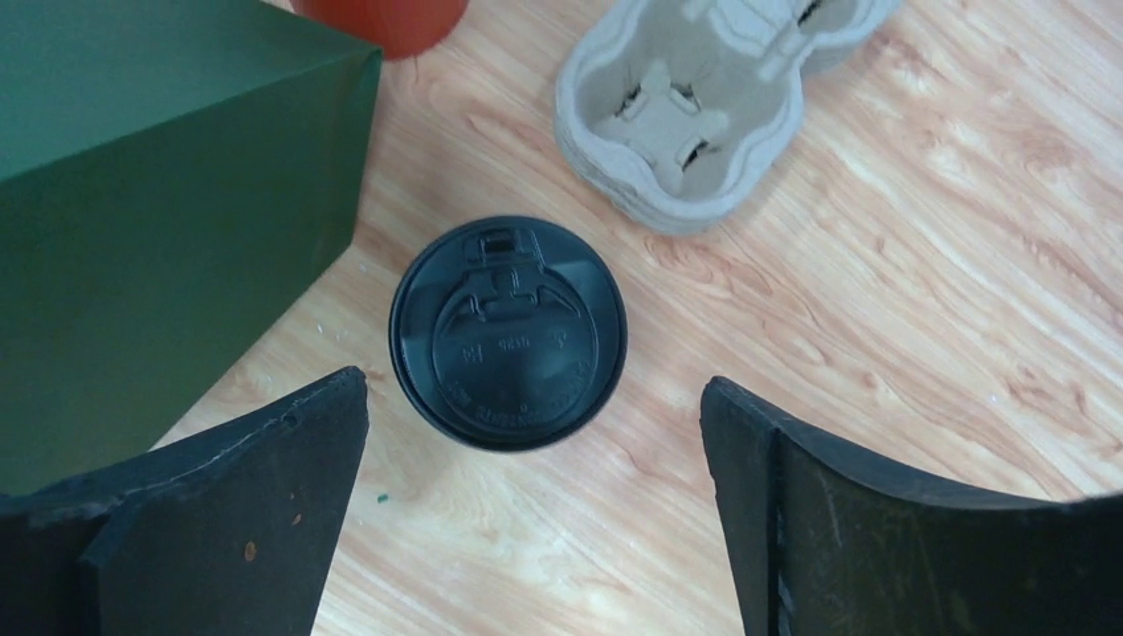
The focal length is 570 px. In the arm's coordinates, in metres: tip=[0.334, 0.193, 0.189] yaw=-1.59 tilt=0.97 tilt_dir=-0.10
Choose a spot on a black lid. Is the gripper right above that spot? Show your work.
Black lid: pixel (509, 325)
Where the gripper would land: (522, 379)
Offset right in the picture: about -0.005 m
Offset up in the picture: about 0.020 m
Picture right, in the arm's axes = (cos(yaw), sin(yaw)) = (cos(-1.59), sin(-1.59)) = (-0.019, -1.000)
Picture up, in the arm's axes = (-sin(yaw), cos(yaw)) = (1.000, -0.019)
Move = offset right * picture right + offset up * picture up = -0.005 * (-0.019, -1.000) + 0.020 * (1.000, -0.019) = (0.020, 0.005) m
Goal = tip + move = (0.334, 0.193) + (0.020, 0.005) = (0.354, 0.198) m
Distance to move = sqrt(0.020^2 + 0.005^2) = 0.021 m
Lined up (within 0.02 m)? 0.021 >= 0.02, so no
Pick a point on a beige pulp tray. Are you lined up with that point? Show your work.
Beige pulp tray: pixel (680, 80)
Where the gripper would land: (522, 379)
Offset right in the picture: about 0.086 m
Offset up in the picture: about 0.155 m
Picture right, in the arm's axes = (cos(yaw), sin(yaw)) = (cos(-1.59), sin(-1.59)) = (-0.019, -1.000)
Picture up, in the arm's axes = (-sin(yaw), cos(yaw)) = (1.000, -0.019)
Move = offset right * picture right + offset up * picture up = 0.086 * (-0.019, -1.000) + 0.155 * (1.000, -0.019) = (0.153, -0.089) m
Goal = tip + move = (0.334, 0.193) + (0.153, -0.089) = (0.487, 0.104) m
Distance to move = sqrt(0.153^2 + (-0.089)^2) = 0.177 m
Lined up (within 0.02 m)? 0.177 >= 0.02, so no
